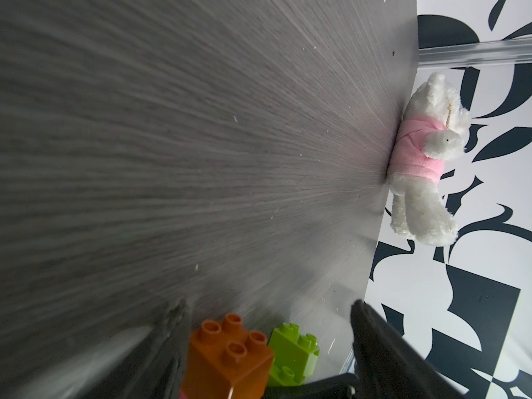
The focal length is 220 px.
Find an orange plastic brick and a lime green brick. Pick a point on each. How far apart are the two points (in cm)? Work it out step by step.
Orange plastic brick: pixel (229, 356), depth ≈ 8.8 cm
Lime green brick: pixel (296, 348), depth ≈ 15.7 cm
Difference across the image ≈ 5.5 cm
Depth difference = 15.7 - 8.8 = 6.9 cm
Straight-line distance = √(difference across the image² + depth difference²) = √(5.5² + 6.9²) = 8.8 cm
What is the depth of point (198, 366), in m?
0.090
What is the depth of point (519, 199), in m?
0.486
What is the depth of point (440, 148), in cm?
36.7
